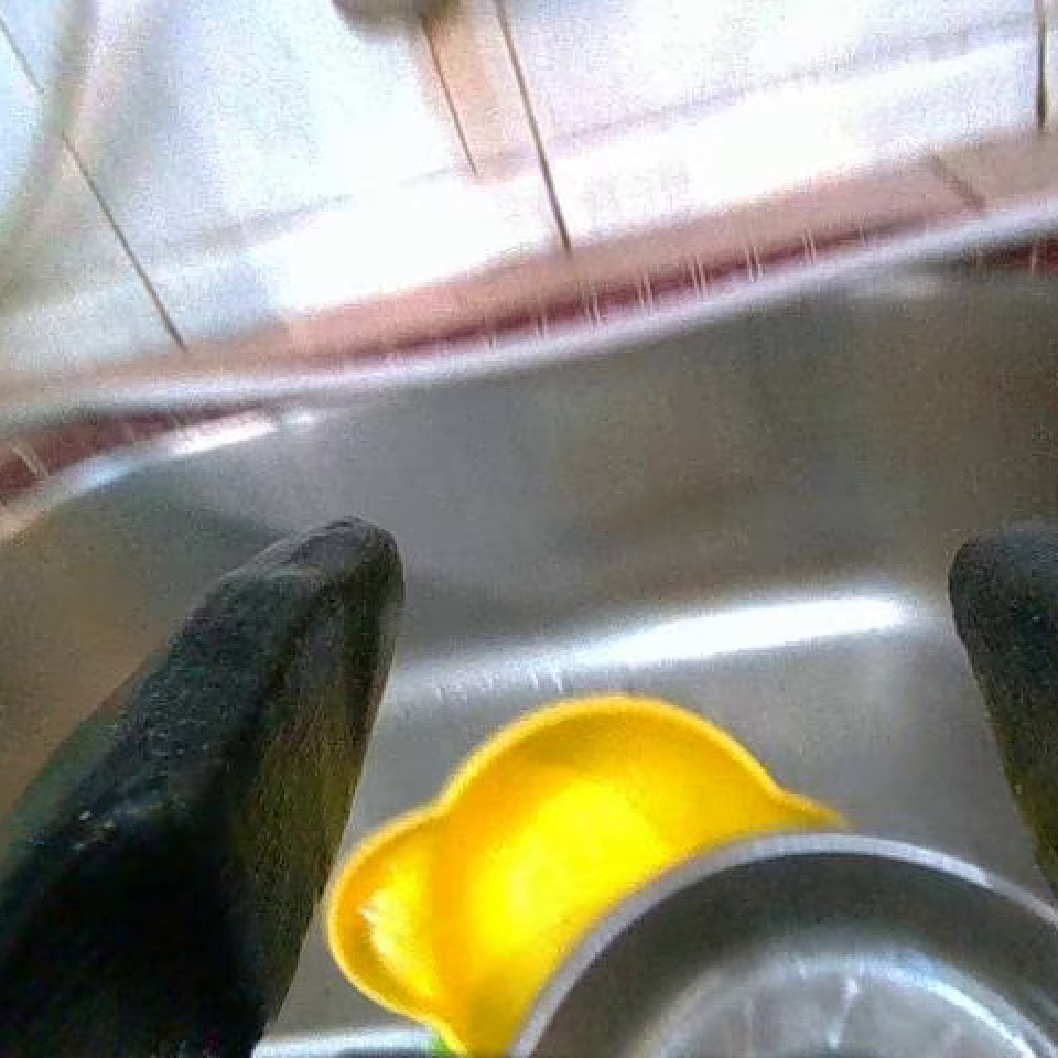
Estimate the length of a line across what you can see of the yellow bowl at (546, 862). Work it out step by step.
Actual size ~ 11.6 cm
Edges: (358, 991), (731, 737)
Size in pixels = sqrt((731 - 358)**2 + (991 - 737)**2) = 451 px
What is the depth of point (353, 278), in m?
0.38
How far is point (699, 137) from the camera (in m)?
0.35
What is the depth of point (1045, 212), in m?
0.25
